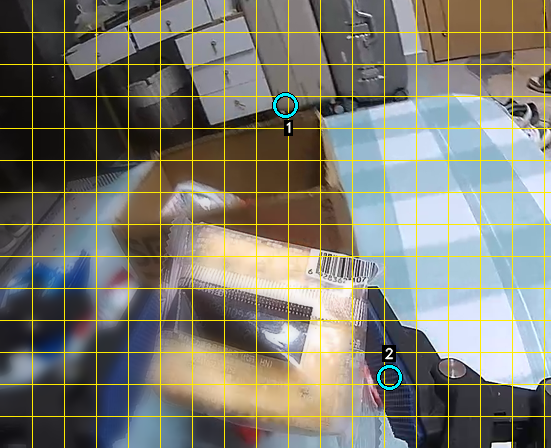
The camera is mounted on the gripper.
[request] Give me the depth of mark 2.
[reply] 0.08 m.
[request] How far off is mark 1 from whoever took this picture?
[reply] 1.80 m.
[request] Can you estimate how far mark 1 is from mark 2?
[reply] 1.83 m.
